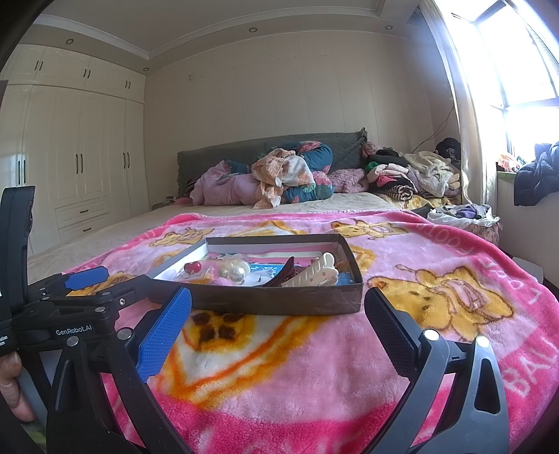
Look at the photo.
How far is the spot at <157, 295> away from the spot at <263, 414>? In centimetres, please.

around 22 cm

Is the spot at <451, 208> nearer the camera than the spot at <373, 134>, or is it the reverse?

the spot at <451, 208>

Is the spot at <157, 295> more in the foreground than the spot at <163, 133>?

yes

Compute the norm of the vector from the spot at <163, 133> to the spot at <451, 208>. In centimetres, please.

around 337 cm

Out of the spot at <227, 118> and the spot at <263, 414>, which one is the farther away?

the spot at <227, 118>

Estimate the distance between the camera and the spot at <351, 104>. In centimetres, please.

around 205 cm

